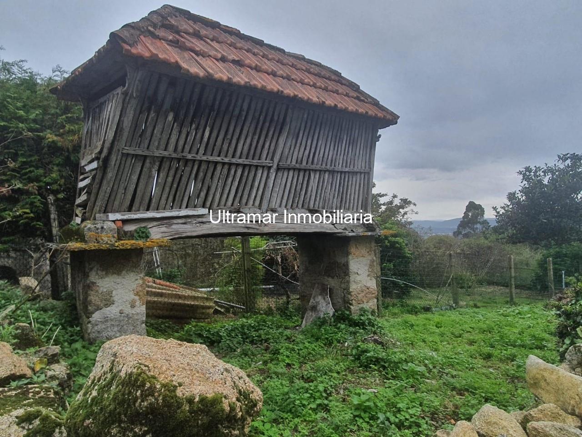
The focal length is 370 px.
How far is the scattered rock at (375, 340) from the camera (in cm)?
594.9
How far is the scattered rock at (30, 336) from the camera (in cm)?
384.6
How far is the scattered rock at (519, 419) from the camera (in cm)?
295.9
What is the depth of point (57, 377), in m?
3.17
